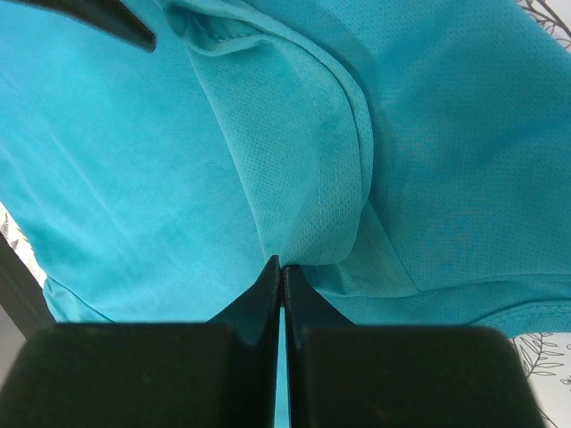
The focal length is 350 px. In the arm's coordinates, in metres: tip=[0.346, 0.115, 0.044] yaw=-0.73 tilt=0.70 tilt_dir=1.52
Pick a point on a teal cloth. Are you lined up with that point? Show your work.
Teal cloth: at (379, 144)
Going straight down, the gripper lands at: (307, 241)
Offset right in the image ~ 0.031 m
Offset up in the image ~ 0.049 m
Image right, in the arm's axes = (cos(yaw), sin(yaw)) = (cos(-0.73), sin(-0.73)) = (0.745, -0.667)
Image up, in the arm's axes = (-sin(yaw), cos(yaw)) = (0.667, 0.745)
Move = offset right * image right + offset up * image up = 0.031 * (0.745, -0.667) + 0.049 * (0.667, 0.745) = (0.056, 0.016) m
New position = tip + move = (0.346, 0.115) + (0.056, 0.016) = (0.402, 0.131) m
Length of the move = sqrt(0.056**2 + 0.016**2) = 0.058 m
Lined up (within 0.02 m)? 0.058 >= 0.02, so no
